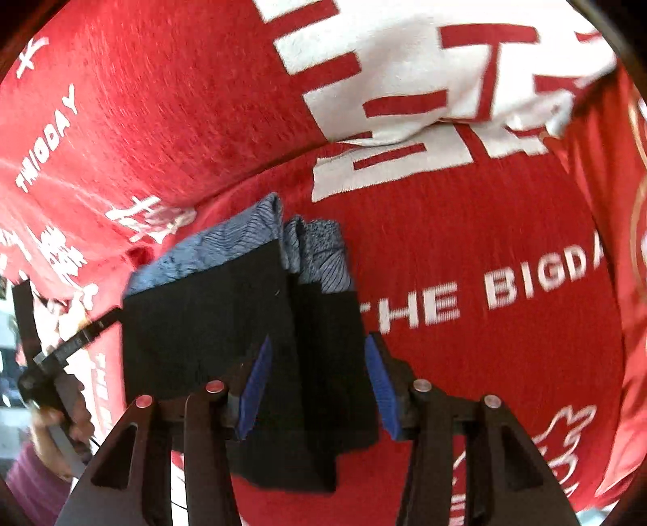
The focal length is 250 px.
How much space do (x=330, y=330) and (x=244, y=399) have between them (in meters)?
0.09

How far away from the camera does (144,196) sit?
0.25m

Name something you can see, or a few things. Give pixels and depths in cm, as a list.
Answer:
- red printed blanket (465, 243): 17.0 cm

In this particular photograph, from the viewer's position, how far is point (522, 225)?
152 millimetres

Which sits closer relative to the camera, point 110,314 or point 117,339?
point 110,314

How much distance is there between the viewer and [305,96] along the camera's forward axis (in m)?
0.16

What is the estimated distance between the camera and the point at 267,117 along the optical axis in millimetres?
178

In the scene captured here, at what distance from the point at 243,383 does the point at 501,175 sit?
0.813ft

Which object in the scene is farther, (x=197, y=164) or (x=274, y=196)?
(x=197, y=164)

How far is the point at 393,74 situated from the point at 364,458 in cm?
29.9

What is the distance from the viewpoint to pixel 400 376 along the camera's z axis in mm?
82

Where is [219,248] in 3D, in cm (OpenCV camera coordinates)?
(-7.3, -2.0, 17.2)

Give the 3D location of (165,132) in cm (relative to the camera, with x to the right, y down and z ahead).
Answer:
(-14.5, -13.5, 17.4)

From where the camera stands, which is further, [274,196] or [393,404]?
[274,196]

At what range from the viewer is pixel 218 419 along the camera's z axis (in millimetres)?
64

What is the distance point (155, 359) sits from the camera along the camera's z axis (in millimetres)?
187

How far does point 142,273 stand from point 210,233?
4.34 inches

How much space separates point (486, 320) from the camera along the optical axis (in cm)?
15.0
